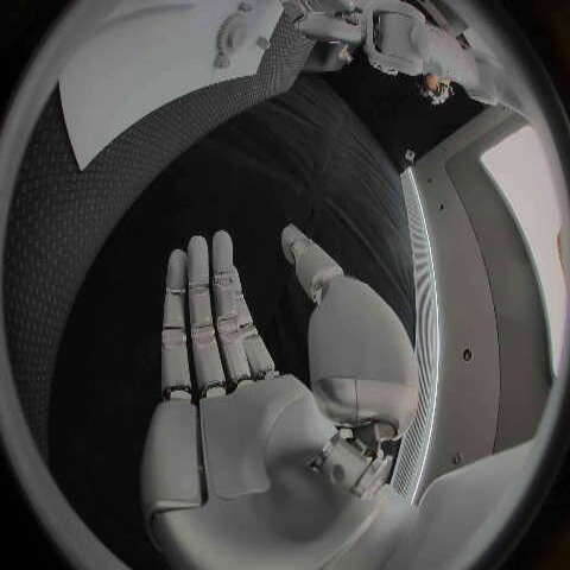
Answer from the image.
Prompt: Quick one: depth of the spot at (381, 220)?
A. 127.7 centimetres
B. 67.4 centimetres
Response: A. 127.7 centimetres

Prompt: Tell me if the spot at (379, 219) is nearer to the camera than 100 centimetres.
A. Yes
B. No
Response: B. No

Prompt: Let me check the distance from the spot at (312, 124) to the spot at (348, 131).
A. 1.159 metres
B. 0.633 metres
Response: B. 0.633 metres

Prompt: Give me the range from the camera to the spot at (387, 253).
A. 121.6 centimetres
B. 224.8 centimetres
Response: A. 121.6 centimetres

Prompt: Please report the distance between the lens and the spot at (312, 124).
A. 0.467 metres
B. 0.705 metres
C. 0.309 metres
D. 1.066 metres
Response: D. 1.066 metres

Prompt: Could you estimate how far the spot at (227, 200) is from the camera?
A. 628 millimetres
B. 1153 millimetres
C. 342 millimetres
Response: A. 628 millimetres

